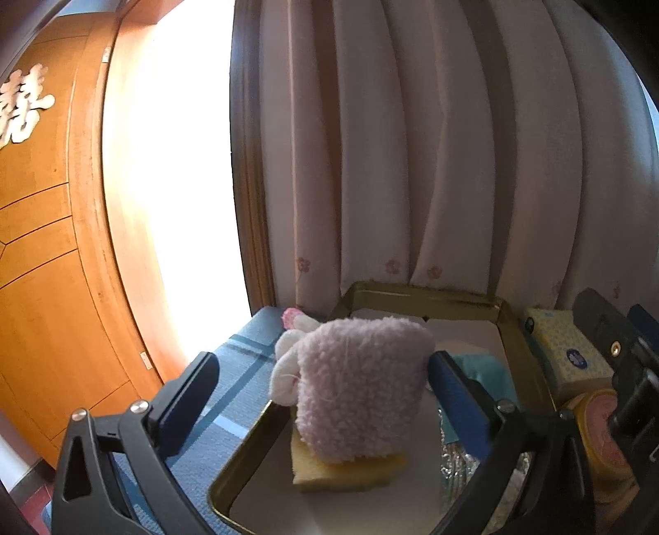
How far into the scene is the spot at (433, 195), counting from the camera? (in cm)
21.6 cm, roughly.
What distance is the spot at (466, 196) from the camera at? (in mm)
It's 207 mm away.
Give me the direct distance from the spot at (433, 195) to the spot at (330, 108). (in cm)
Just about 13.7 cm.
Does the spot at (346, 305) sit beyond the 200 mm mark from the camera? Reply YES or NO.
YES
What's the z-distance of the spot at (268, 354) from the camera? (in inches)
Roughly 10.5 in from the viewpoint.
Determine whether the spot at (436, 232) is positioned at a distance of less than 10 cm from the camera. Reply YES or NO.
NO
